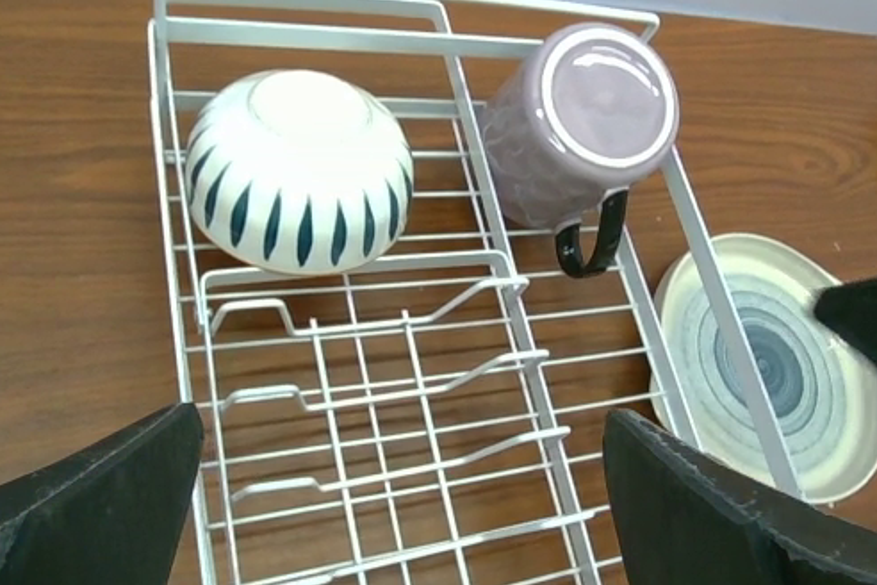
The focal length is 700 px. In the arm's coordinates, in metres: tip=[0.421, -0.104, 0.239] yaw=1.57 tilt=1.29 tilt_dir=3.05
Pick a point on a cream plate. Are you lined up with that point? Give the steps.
Cream plate: pixel (827, 393)
Spot straight below the gripper: (282, 539)
Gap right in the image ≈ 0.365 m
Gap up in the image ≈ 0.108 m
Image right, in the arm's axes = (cos(yaw), sin(yaw)) = (cos(1.57), sin(1.57)) = (0.001, 1.000)
Image up, in the arm's axes = (-sin(yaw), cos(yaw)) = (-1.000, 0.001)
Move = gap right * image right + gap up * image up = 0.365 * (0.001, 1.000) + 0.108 * (-1.000, 0.001) = (-0.108, 0.365) m
New position = tip + move = (0.421, -0.104) + (-0.108, 0.365) = (0.313, 0.261) m
Distance to move = sqrt((-0.108)^2 + 0.365^2) = 0.381 m
Lined up (within 0.02 m)? 0.381 >= 0.02, so no
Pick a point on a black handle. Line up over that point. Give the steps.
Black handle: pixel (610, 230)
Spot straight below the gripper: (282, 539)
Gap right in the image ≈ 0.139 m
Gap up in the image ≈ 0.142 m
Image right, in the arm's axes = (cos(yaw), sin(yaw)) = (cos(1.57), sin(1.57)) = (0.001, 1.000)
Image up, in the arm's axes = (-sin(yaw), cos(yaw)) = (-1.000, 0.001)
Move = gap right * image right + gap up * image up = 0.139 * (0.001, 1.000) + 0.142 * (-1.000, 0.001) = (-0.142, 0.139) m
New position = tip + move = (0.421, -0.104) + (-0.142, 0.139) = (0.279, 0.035) m
Distance to move = sqrt((-0.142)^2 + 0.139^2) = 0.199 m
Lined up before the move (within 0.02 m)? 0.199 >= 0.02, so no
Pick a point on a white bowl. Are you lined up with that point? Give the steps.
White bowl: pixel (296, 164)
Spot straight below the gripper: (282, 539)
Gap right in the image ≈ -0.019 m, after correcting for the viewing angle (in raw pixels, the point is right of the landing spot)
Gap up in the image ≈ 0.141 m
Image right, in the arm's axes = (cos(yaw), sin(yaw)) = (cos(1.57), sin(1.57)) = (0.001, 1.000)
Image up, in the arm's axes = (-sin(yaw), cos(yaw)) = (-1.000, 0.001)
Move = gap right * image right + gap up * image up = -0.019 * (0.001, 1.000) + 0.141 * (-1.000, 0.001) = (-0.141, -0.019) m
New position = tip + move = (0.421, -0.104) + (-0.141, -0.019) = (0.280, -0.123) m
Distance to move = sqrt((-0.141)^2 + (-0.019)^2) = 0.142 m
Lined up (within 0.02 m)? 0.142 >= 0.02, so no
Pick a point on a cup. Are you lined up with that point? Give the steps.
Cup: pixel (581, 123)
Spot straight below the gripper: (282, 539)
Gap right in the image ≈ 0.110 m
Gap up in the image ≈ 0.178 m
Image right, in the arm's axes = (cos(yaw), sin(yaw)) = (cos(1.57), sin(1.57)) = (0.001, 1.000)
Image up, in the arm's axes = (-sin(yaw), cos(yaw)) = (-1.000, 0.001)
Move = gap right * image right + gap up * image up = 0.110 * (0.001, 1.000) + 0.178 * (-1.000, 0.001) = (-0.178, 0.110) m
New position = tip + move = (0.421, -0.104) + (-0.178, 0.110) = (0.243, 0.006) m
Distance to move = sqrt((-0.178)^2 + 0.110^2) = 0.209 m
Lined up (within 0.02 m)? 0.209 >= 0.02, so no
